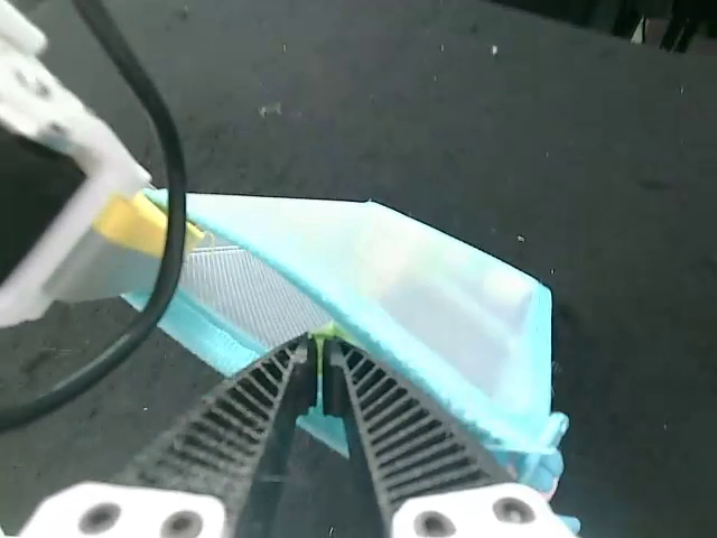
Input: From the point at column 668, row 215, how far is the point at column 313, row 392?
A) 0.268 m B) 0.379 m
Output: A
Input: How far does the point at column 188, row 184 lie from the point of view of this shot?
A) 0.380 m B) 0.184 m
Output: A
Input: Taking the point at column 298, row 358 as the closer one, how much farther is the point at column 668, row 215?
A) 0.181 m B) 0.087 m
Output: A
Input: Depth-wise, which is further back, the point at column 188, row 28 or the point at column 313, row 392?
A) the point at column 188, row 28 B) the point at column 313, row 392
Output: A
